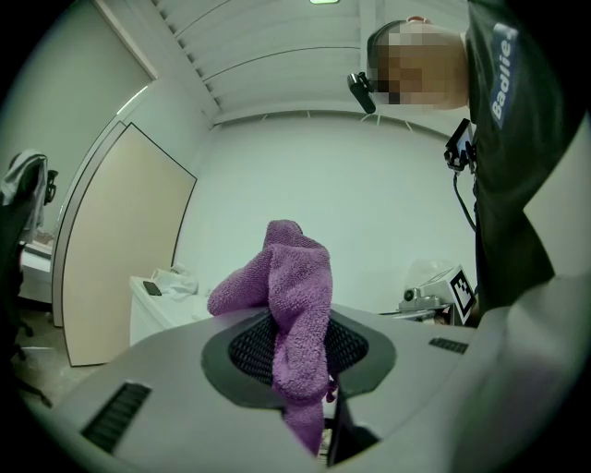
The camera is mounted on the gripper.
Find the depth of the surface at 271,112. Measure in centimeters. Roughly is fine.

about 130 centimetres

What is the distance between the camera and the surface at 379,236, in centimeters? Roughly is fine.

about 83 centimetres

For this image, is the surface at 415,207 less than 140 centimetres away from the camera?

yes

